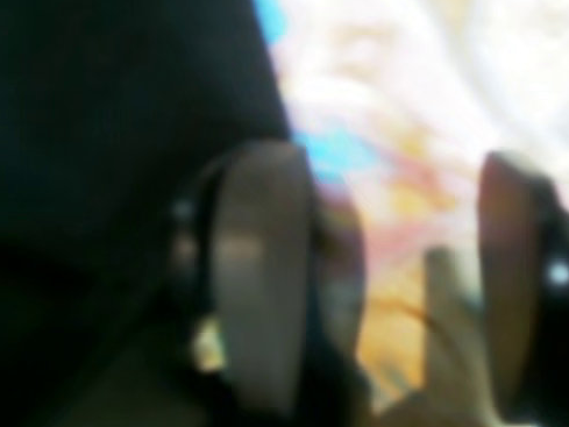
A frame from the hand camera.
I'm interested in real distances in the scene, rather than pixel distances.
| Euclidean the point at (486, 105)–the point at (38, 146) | 93 mm |
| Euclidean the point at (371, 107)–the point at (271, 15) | 29 mm |
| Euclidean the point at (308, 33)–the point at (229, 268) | 70 mm |
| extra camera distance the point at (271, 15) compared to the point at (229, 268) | 52 mm |
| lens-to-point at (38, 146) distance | 135 mm |
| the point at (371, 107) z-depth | 138 mm |
